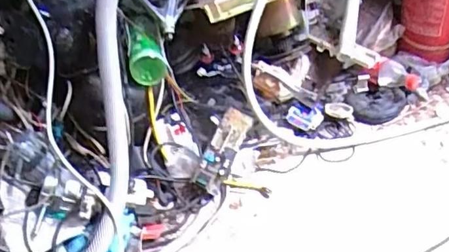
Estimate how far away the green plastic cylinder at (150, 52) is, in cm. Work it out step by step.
Edge pixels: (144, 30), (147, 87)
Actual span ≈ 11.1 cm
Apparent span = √((147 - 144)² + (87 - 30)²) = 57 px
Focal length ≈ 520 px
Distance from the camera = focal length × actual span / apparent span = 520 × 11.1 / 57 = 101.3 cm
